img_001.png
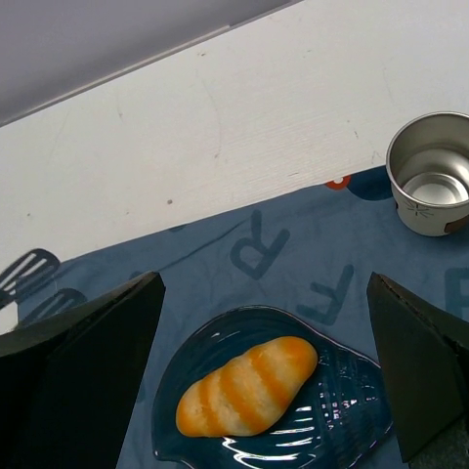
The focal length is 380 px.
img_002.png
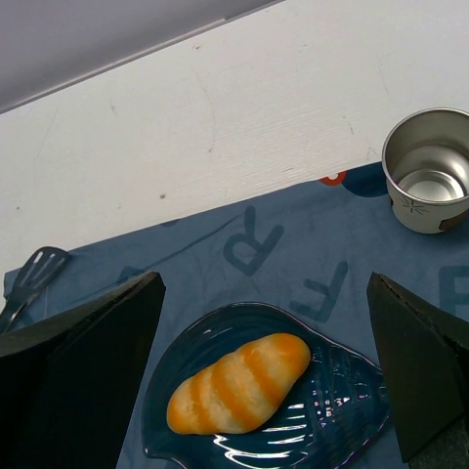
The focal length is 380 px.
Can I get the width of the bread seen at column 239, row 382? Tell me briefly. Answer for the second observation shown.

6.2 cm

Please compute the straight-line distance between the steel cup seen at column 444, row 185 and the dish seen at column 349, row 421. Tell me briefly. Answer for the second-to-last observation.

roughly 21.6 cm

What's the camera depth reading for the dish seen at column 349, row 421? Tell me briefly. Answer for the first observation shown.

Somewhere near 29.4 cm.

